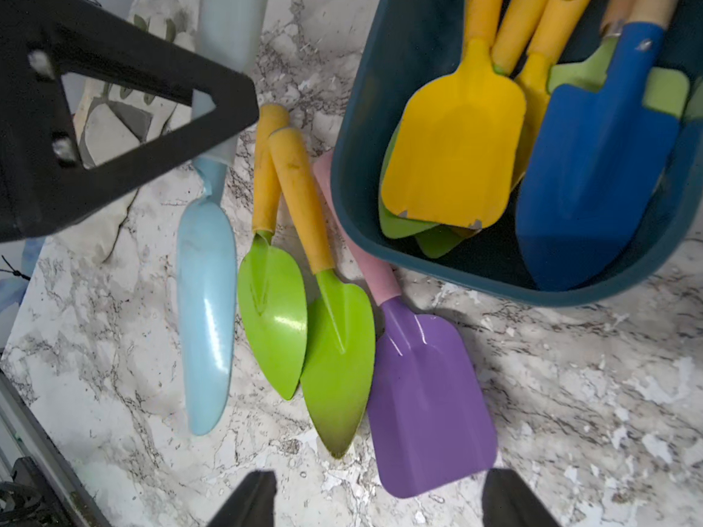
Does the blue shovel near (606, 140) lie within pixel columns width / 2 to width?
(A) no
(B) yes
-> B
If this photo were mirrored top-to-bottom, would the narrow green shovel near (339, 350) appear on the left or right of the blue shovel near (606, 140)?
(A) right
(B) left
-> B
